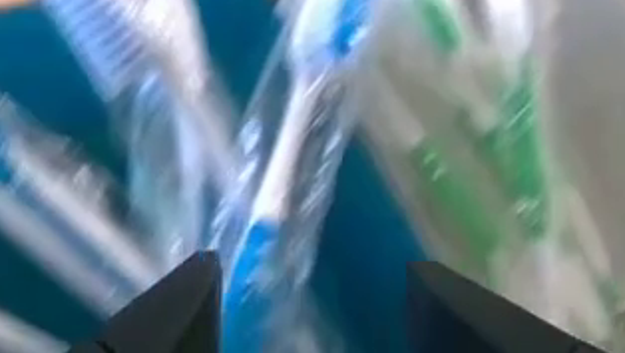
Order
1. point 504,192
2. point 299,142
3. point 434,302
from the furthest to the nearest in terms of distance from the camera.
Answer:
point 504,192 > point 299,142 > point 434,302

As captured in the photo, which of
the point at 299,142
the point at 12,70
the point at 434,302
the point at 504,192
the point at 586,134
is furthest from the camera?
the point at 586,134

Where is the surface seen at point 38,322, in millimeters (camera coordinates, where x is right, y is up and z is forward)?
(-58, -31, 131)

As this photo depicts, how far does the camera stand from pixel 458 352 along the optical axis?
0.267 feet

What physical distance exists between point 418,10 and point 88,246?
11.7 cm

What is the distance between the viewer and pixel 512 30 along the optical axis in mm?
212

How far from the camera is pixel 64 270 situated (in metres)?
0.128

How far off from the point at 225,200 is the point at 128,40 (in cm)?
4.0

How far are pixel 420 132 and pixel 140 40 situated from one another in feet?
0.347

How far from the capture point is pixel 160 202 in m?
0.139

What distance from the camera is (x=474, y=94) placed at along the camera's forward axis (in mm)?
209

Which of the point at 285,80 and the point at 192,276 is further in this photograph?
the point at 285,80

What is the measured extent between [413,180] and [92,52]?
115 millimetres

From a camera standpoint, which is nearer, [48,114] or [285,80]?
[285,80]

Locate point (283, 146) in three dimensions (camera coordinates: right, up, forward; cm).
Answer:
(-0.7, 0.7, 14.3)

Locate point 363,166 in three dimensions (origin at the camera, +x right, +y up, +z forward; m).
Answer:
(0.014, 0.003, 0.187)

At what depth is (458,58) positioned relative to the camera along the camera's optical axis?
203 millimetres

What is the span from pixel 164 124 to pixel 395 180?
0.083 m

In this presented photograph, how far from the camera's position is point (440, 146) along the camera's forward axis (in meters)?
0.212

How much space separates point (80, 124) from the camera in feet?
0.690

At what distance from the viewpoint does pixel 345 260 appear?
0.636ft

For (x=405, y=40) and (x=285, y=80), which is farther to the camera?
(x=405, y=40)

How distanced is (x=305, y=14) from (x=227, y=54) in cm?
5.5
